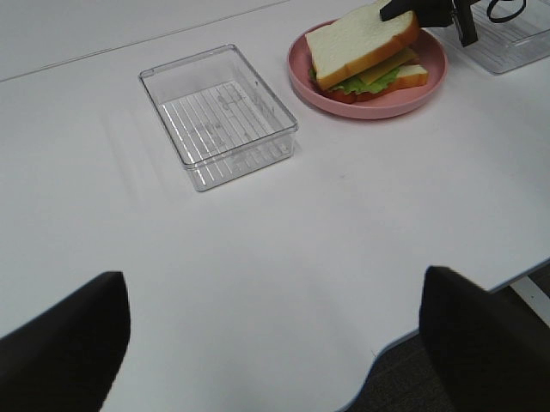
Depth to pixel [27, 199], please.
About 0.473 m from the camera.
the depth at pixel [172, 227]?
Looks like 0.438 m.
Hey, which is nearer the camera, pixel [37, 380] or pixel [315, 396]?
Going with pixel [37, 380].
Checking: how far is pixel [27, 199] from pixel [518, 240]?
Around 0.511 m, point to point.
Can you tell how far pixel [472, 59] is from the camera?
About 0.601 m.
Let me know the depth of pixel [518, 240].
0.409 m from the camera.
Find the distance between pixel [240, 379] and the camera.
It's about 0.339 m away.
